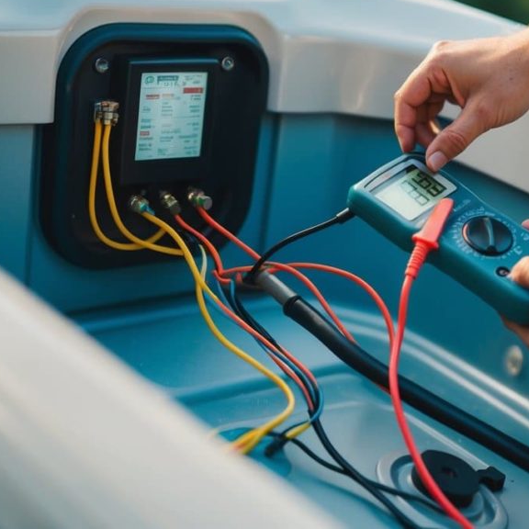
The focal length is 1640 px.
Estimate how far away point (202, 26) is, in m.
1.490
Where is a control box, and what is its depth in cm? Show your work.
Position in the image: (151, 130)
Edges: (48, 238), (247, 33)
Size in pixels = √((247 − 48)² + (238 − 33)²) = 286 px
Physical size ≈ 25.9 cm
Depth = focal length × physical size / size in pixels = 1640 × 25.9 / 286 = 148.5 cm
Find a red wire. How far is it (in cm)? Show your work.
Position in the image: (253, 332)
Edges: (174, 217), (310, 407)
Size in pixels = √((310 − 174)² + (407 − 217)²) = 234 px
Physical size ≈ 20.1 cm
Depth = focal length × physical size / size in pixels = 1640 × 20.1 / 234 = 140.9 cm
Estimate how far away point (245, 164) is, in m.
1.556
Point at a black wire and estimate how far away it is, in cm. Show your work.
Position in the image: (343, 473)
Edges: (268, 433), (441, 512)
Size in pixels = √((441 − 268)² + (512 − 433)²) = 190 px
Physical size ≈ 15.8 cm
Depth = focal length × physical size / size in pixels = 1640 × 15.8 / 190 = 136.4 cm
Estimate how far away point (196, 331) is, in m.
1.559
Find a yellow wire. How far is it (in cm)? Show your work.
Position in the image: (224, 341)
Edges: (147, 211), (275, 427)
Size in pixels = √((275 − 147)² + (427 − 211)²) = 251 px
Physical size ≈ 20.2 cm
Depth = focal length × physical size / size in pixels = 1640 × 20.2 / 251 = 132.0 cm
